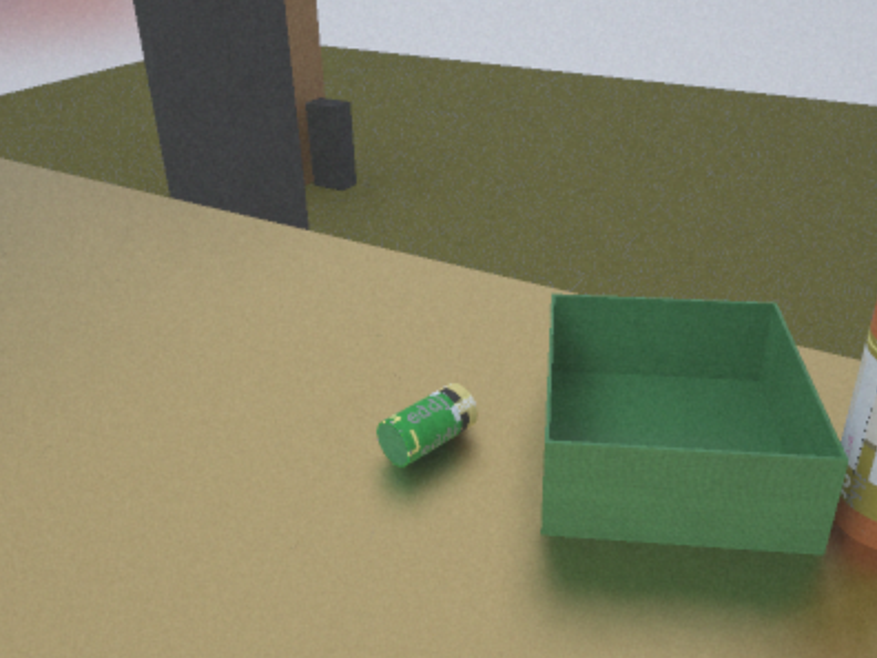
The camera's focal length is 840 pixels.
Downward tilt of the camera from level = 29 deg
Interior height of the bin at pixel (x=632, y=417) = 5 centimeters
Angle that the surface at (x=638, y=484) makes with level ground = 90 deg
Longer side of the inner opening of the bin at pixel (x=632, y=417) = 14 centimeters
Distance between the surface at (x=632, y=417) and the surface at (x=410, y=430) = 13 centimeters
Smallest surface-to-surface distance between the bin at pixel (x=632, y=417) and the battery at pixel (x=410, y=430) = 4 centimeters
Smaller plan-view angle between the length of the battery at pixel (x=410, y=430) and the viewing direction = 47 deg
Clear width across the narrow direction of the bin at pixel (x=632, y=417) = 12 centimeters
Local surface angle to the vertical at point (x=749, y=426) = 90 deg
